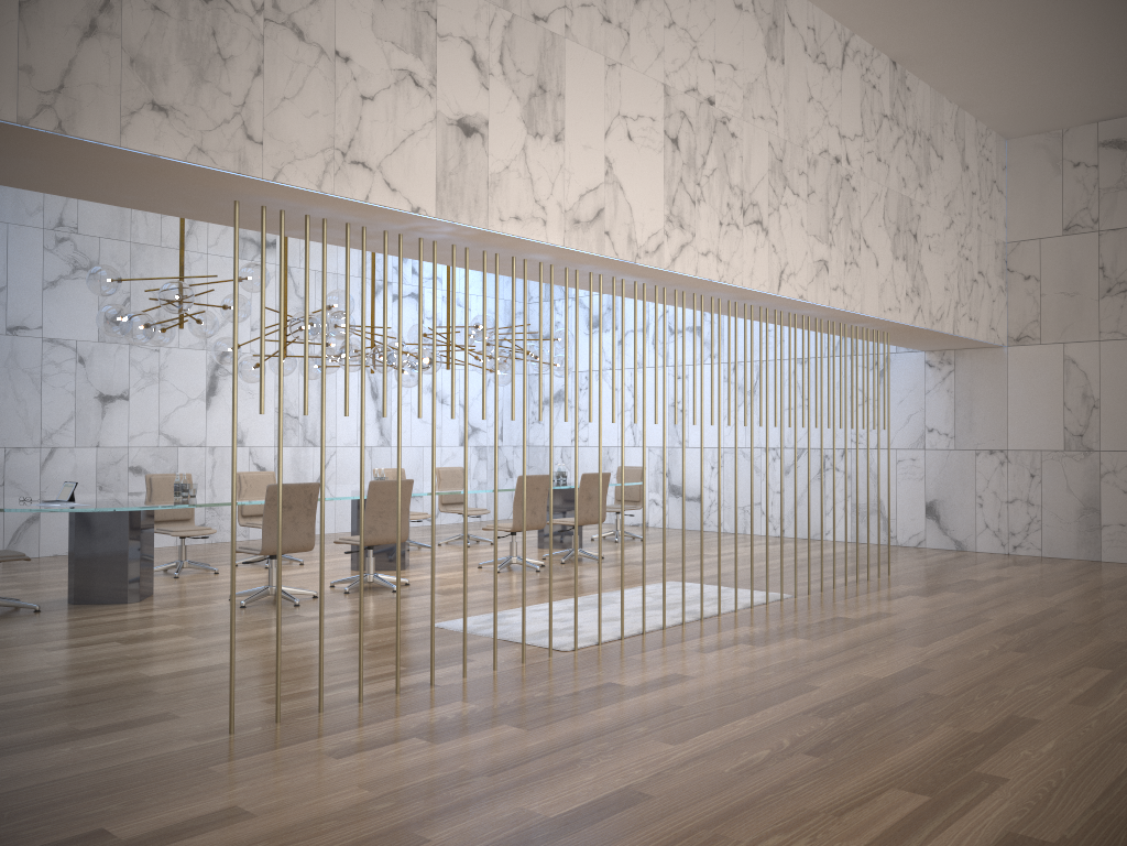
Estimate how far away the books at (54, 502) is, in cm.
763.2
